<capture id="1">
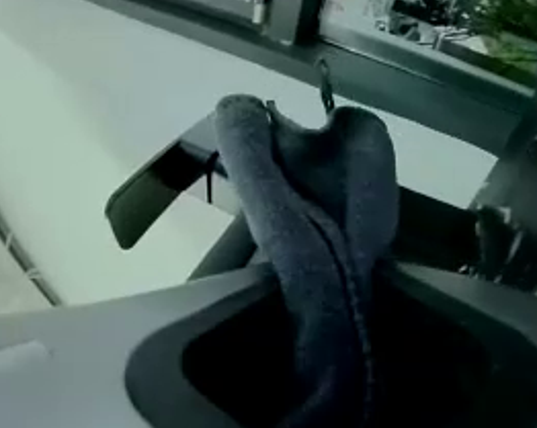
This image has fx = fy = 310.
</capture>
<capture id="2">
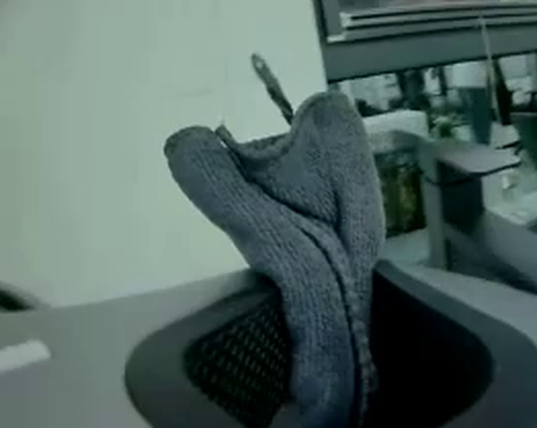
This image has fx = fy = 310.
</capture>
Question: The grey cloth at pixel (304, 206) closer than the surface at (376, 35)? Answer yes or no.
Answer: Yes.

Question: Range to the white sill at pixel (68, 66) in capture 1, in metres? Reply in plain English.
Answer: I'd say 0.396 metres.

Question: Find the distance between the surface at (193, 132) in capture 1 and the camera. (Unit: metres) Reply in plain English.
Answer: I'd say 0.178 metres.

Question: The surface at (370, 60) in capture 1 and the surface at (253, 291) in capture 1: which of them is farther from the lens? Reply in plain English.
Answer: The surface at (370, 60) in capture 1.

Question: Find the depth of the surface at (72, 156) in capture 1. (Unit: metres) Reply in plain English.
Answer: It's 0.505 metres away.

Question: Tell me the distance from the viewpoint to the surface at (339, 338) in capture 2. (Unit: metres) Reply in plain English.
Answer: Approximately 0.104 metres.

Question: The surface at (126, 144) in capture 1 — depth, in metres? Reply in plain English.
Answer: 0.394 metres or so.

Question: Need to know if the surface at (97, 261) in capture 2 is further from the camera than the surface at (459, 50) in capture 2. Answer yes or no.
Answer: No.

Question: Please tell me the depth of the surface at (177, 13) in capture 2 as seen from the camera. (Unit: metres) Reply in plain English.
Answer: That's 0.262 metres.

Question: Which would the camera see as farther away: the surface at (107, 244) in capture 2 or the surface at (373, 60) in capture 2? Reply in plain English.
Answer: The surface at (373, 60) in capture 2 is more distant.

